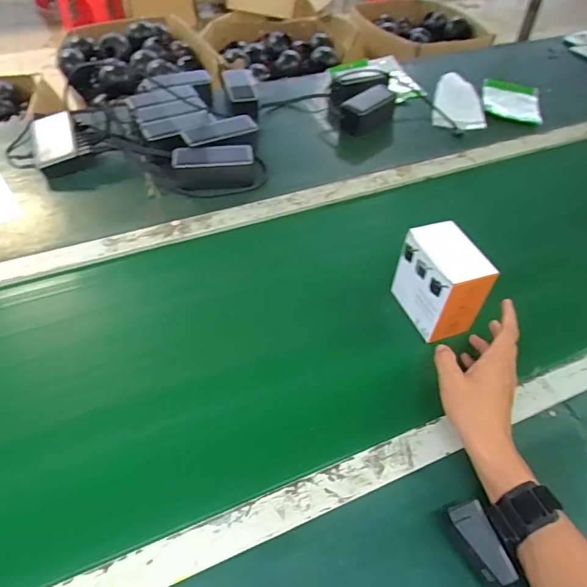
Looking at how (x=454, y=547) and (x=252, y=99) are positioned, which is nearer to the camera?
(x=454, y=547)

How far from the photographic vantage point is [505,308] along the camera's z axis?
530mm

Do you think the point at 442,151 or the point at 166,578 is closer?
the point at 166,578

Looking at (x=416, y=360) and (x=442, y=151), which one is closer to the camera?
(x=416, y=360)

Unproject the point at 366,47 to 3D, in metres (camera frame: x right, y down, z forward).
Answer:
(0.305, -1.031, 1.906)

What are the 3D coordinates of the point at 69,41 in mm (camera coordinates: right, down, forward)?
(-863, -974, 1757)

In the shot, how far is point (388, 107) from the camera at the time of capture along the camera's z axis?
94.2cm

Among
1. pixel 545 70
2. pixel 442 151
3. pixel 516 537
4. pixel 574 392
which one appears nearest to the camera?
pixel 516 537

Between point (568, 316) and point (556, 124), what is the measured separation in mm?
426

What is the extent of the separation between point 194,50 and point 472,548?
201.5 centimetres

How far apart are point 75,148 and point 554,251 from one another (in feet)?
3.351

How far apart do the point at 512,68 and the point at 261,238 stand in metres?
0.924

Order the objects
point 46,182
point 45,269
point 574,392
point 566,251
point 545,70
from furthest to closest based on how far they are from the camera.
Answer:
point 545,70, point 566,251, point 46,182, point 45,269, point 574,392

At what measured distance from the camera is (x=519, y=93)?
1.036 m

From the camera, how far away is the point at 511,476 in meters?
0.417

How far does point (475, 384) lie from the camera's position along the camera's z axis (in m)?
0.473

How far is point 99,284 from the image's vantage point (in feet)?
2.185

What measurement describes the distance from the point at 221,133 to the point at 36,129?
338mm

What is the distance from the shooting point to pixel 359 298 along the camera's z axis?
65.9 cm

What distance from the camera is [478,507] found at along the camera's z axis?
0.411 metres

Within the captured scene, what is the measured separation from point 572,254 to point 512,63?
56.7 cm

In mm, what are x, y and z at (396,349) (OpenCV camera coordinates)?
(141, 77, 624)

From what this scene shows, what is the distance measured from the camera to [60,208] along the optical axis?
0.731 m
